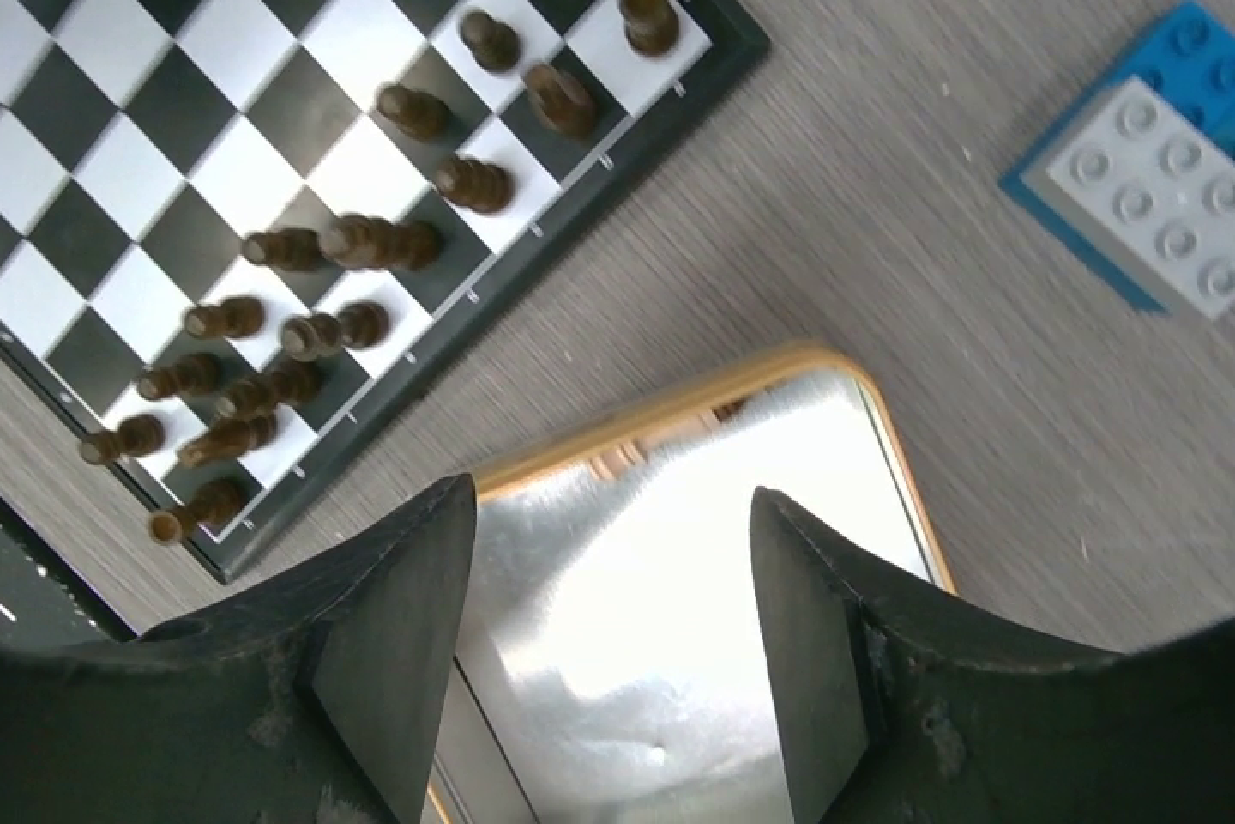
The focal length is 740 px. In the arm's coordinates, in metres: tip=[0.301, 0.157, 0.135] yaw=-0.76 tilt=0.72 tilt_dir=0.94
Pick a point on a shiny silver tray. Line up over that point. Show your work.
Shiny silver tray: pixel (609, 708)
Spot straight below the gripper: (639, 431)
Offset right in the picture: about -0.016 m
Offset up in the picture: about -0.123 m
Picture right, in the arm's axes = (cos(yaw), sin(yaw)) = (cos(-0.76), sin(-0.76)) = (0.725, -0.689)
Picture up, in the arm's axes = (-sin(yaw), cos(yaw)) = (0.689, 0.725)
Move = offset right * picture right + offset up * picture up = -0.016 * (0.725, -0.689) + (-0.123) * (0.689, 0.725) = (-0.096, -0.078) m
Goal = tip + move = (0.301, 0.157) + (-0.096, -0.078) = (0.205, 0.079) m
Length of the move = sqrt((-0.096)^2 + (-0.078)^2) = 0.124 m
Lined up before moving (within 0.02 m)? 0.124 >= 0.02, so no
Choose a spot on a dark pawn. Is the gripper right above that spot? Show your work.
Dark pawn: pixel (134, 438)
Spot straight below the gripper: (639, 431)
Offset right in the picture: about -0.188 m
Offset up in the picture: about -0.013 m
Picture right, in the arm's axes = (cos(yaw), sin(yaw)) = (cos(-0.76), sin(-0.76)) = (0.725, -0.689)
Picture up, in the arm's axes = (-sin(yaw), cos(yaw)) = (0.689, 0.725)
Move = offset right * picture right + offset up * picture up = -0.188 * (0.725, -0.689) + (-0.013) * (0.689, 0.725) = (-0.145, 0.120) m
Goal = tip + move = (0.301, 0.157) + (-0.145, 0.120) = (0.156, 0.277) m
Length of the move = sqrt((-0.145)^2 + 0.120^2) = 0.188 m
Lined up (within 0.02 m)? 0.188 >= 0.02, so no
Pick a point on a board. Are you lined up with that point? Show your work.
Board: pixel (124, 129)
Spot straight below the gripper: (639, 431)
Offset right in the picture: about -0.184 m
Offset up in the picture: about 0.097 m
Picture right, in the arm's axes = (cos(yaw), sin(yaw)) = (cos(-0.76), sin(-0.76)) = (0.725, -0.689)
Picture up, in the arm's axes = (-sin(yaw), cos(yaw)) = (0.689, 0.725)
Move = offset right * picture right + offset up * picture up = -0.184 * (0.725, -0.689) + 0.097 * (0.689, 0.725) = (-0.067, 0.197) m
Goal = tip + move = (0.301, 0.157) + (-0.067, 0.197) = (0.234, 0.354) m
Length of the move = sqrt((-0.067)^2 + 0.197^2) = 0.208 m
Lined up (within 0.02 m)? 0.208 >= 0.02, so no
